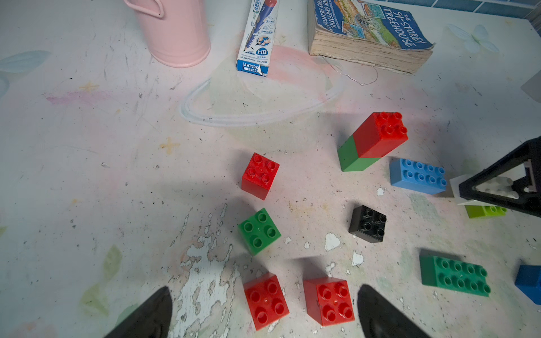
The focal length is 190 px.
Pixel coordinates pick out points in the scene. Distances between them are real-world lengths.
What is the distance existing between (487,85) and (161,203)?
0.599 meters

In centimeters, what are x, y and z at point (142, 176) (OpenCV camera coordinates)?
(-14.7, -0.5, 22.9)

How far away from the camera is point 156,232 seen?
211 mm

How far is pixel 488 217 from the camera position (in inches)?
9.87

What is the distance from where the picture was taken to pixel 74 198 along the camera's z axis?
21.2cm

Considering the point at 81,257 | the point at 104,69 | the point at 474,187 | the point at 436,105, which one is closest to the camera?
the point at 81,257

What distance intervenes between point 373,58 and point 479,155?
0.742 ft

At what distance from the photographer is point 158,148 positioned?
0.242 m

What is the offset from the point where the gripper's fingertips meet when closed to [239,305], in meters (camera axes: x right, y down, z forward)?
(-0.026, 0.071, 0.103)

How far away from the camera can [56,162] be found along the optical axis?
222mm

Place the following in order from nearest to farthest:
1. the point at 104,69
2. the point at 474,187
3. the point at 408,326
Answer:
the point at 408,326 < the point at 474,187 < the point at 104,69

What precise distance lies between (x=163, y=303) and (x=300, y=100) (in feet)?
0.941

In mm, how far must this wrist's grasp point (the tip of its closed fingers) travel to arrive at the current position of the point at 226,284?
127

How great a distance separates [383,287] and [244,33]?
0.386 metres

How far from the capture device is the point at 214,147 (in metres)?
0.251

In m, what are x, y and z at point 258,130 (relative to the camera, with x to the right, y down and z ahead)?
(-0.008, -0.066, 0.268)

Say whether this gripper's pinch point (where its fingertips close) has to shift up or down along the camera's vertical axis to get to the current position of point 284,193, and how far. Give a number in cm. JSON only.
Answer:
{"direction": "up", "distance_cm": 3.5}

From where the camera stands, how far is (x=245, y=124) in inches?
10.56

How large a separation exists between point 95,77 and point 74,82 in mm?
26

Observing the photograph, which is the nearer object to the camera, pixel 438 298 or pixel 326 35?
pixel 438 298

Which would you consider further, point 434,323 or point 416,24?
point 416,24

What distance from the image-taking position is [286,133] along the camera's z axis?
10.70 inches

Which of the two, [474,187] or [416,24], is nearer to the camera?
[474,187]

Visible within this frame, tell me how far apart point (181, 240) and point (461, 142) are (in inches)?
17.44

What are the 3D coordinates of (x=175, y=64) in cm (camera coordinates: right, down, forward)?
(-13.1, -16.0, 28.1)

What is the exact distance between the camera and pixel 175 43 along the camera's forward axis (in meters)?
0.256

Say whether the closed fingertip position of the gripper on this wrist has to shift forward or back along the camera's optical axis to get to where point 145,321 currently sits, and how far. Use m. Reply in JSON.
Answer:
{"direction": "back", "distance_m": 0.023}
